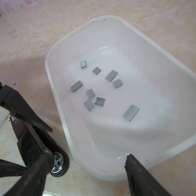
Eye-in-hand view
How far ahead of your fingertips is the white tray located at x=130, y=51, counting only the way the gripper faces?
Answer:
6.3 inches
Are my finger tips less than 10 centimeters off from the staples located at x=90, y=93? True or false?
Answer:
false
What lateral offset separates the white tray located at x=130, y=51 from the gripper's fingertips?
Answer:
right by 3.4 inches
